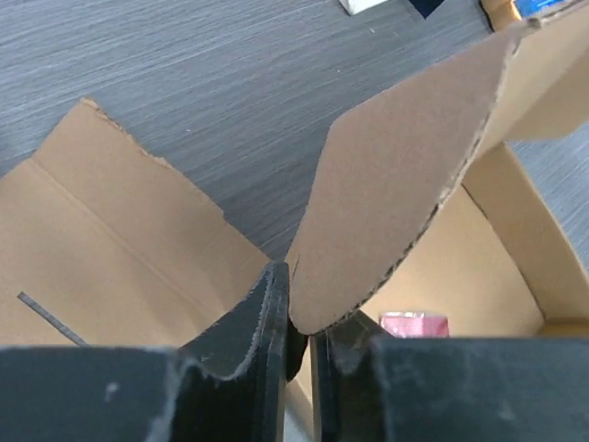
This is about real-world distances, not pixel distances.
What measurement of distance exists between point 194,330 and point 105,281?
6.7 centimetres

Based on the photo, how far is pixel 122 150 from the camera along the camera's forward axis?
0.321 metres

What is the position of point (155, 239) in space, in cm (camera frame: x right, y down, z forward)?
(-9.7, 1.3, 31.6)

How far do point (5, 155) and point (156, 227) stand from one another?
0.105m

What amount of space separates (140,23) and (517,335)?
0.433 m

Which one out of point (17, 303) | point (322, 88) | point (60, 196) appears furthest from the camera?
point (322, 88)

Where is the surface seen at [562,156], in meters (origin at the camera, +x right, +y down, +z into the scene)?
(0.313, -0.075, 0.508)

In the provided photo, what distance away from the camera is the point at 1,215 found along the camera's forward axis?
283 mm

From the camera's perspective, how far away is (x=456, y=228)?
422 millimetres

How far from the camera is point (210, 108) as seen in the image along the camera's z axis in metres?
0.353

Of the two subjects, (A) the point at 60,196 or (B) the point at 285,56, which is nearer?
(A) the point at 60,196

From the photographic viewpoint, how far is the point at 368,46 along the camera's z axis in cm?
42.9

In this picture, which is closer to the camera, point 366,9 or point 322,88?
point 322,88

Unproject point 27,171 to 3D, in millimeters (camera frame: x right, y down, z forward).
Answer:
(-174, -32, 294)

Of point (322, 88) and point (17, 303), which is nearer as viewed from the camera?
point (17, 303)

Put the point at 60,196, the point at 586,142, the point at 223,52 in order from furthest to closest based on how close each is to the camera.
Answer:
1. the point at 586,142
2. the point at 223,52
3. the point at 60,196

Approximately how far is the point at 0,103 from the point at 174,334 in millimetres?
192

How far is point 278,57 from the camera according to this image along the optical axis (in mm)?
387

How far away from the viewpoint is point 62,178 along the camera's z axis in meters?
0.302

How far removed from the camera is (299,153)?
0.375 meters

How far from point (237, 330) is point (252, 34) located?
34.5cm

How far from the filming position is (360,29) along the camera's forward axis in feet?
1.408
